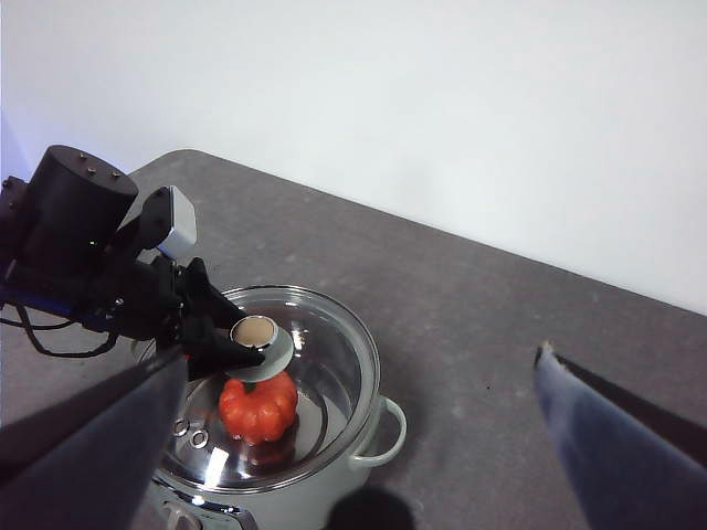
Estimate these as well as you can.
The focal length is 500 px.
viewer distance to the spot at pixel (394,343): 70.3 centimetres.
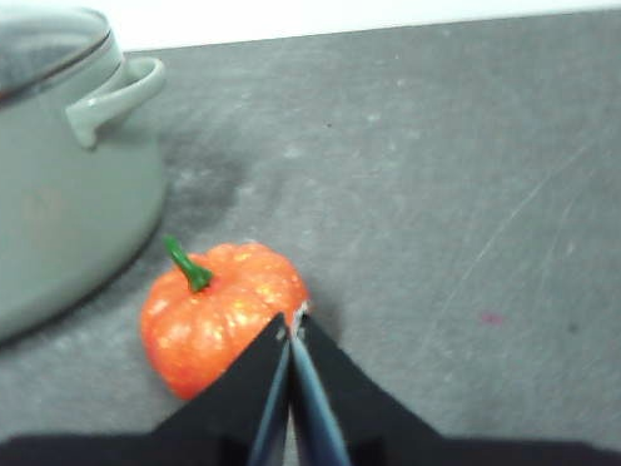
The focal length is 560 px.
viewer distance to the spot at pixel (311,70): 64.3 centimetres.
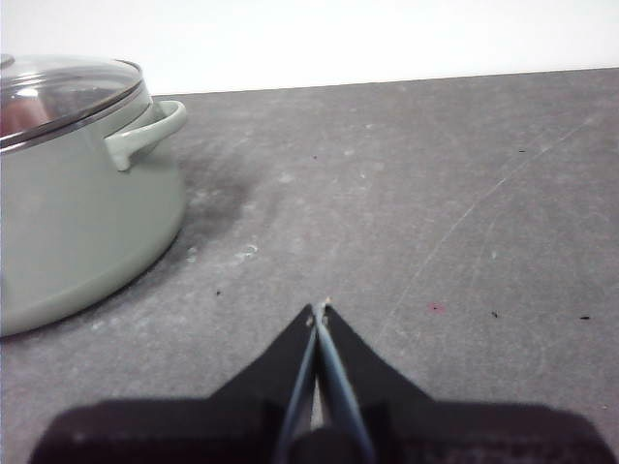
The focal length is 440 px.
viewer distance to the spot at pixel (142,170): 31.7 centimetres.
